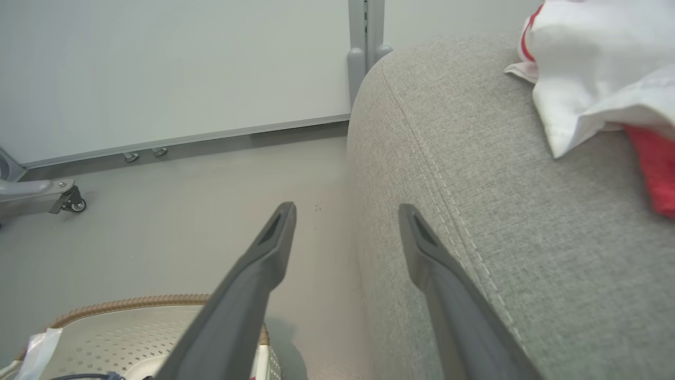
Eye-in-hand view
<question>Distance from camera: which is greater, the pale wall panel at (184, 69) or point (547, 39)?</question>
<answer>That would be the pale wall panel at (184, 69).</answer>
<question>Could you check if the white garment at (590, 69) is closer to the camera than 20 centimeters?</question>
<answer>yes</answer>
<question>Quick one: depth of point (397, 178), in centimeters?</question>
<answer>About 18.4 centimeters.</answer>
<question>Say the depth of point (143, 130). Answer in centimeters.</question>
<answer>Roughly 65.1 centimeters.</answer>
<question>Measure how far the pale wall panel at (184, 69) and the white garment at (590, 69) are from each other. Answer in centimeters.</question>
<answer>67.1 centimeters or so.</answer>
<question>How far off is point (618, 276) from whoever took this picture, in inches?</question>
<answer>Close to 3.5 inches.</answer>
